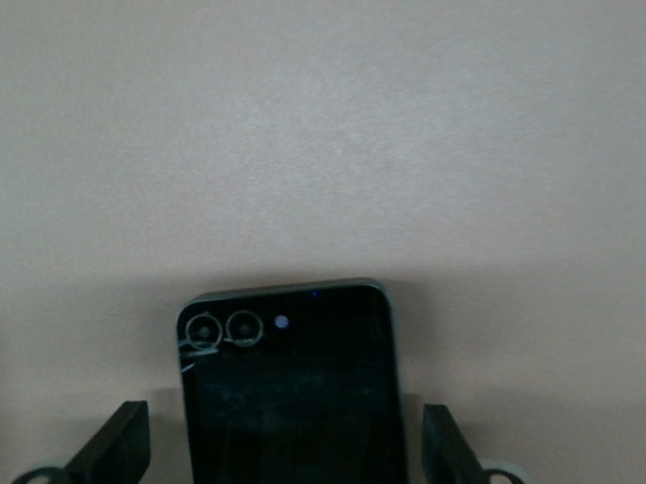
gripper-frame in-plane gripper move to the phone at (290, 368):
Right 0.2 cm / up 2.3 cm.
